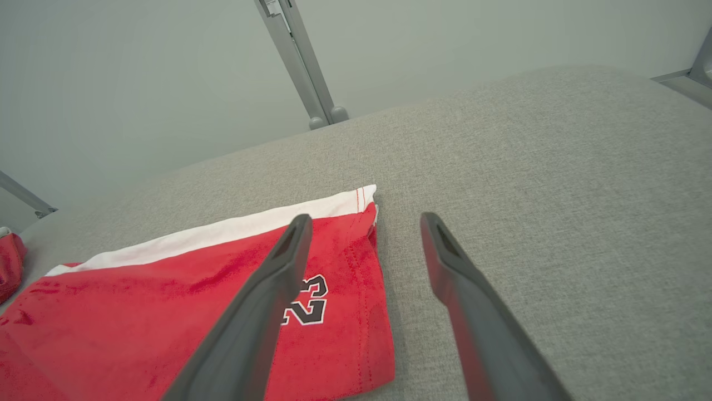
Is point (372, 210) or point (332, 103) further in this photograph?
point (332, 103)

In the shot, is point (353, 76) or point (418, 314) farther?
point (353, 76)

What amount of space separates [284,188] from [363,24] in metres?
0.440

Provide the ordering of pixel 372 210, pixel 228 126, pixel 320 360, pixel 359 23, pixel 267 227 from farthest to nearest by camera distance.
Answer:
pixel 228 126 > pixel 359 23 > pixel 267 227 > pixel 372 210 > pixel 320 360

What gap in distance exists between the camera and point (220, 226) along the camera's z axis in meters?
0.237

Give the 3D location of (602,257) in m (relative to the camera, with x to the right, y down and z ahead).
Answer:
(0.140, 0.033, 0.154)

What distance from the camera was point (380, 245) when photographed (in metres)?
0.200

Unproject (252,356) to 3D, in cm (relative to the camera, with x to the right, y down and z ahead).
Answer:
(-2.3, 3.5, 6.0)

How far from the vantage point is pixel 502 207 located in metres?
0.194

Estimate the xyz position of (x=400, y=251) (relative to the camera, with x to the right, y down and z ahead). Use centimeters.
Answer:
(3.0, 3.7, 19.2)

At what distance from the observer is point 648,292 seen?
13.6 centimetres

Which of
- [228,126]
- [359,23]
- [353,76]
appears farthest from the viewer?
[228,126]

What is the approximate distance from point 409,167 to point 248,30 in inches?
19.51

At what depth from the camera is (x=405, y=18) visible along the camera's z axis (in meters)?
0.545

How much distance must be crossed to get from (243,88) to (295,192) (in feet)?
1.522

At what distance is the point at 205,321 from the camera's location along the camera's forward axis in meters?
0.175

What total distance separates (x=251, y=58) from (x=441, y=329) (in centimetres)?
62.3

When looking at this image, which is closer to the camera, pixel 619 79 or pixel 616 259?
pixel 616 259

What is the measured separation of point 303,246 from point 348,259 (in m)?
0.078

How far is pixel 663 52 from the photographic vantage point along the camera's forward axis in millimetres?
596

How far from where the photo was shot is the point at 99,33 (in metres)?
0.522

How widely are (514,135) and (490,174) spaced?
56mm

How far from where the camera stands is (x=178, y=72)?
58.4cm
